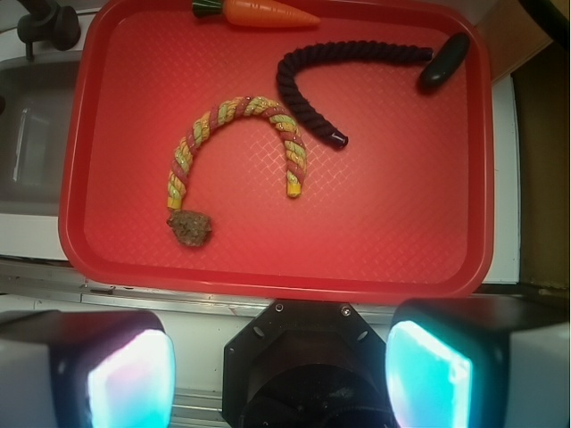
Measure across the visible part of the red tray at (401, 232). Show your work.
Actual span ≈ 41.3 cm
Edges: (67, 152), (492, 152)
Span in the image = 492 - 67 = 425 px
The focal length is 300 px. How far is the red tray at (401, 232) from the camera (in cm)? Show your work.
Depth = focal length × actual span / span in the image = 300 × 41.3 / 425 = 29.2 cm
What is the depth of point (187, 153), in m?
0.27
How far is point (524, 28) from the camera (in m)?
0.23
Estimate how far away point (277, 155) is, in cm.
28.0
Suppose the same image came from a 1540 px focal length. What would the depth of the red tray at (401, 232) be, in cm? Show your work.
Depth = focal length × actual span / span in the image = 1540 × 41.3 / 425 = 149.7 cm
